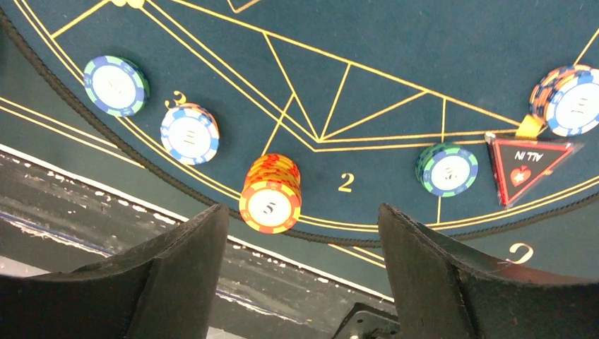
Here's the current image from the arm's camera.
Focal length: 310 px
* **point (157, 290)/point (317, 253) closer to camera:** point (157, 290)
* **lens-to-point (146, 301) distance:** 2.9 inches
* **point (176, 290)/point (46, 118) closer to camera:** point (176, 290)
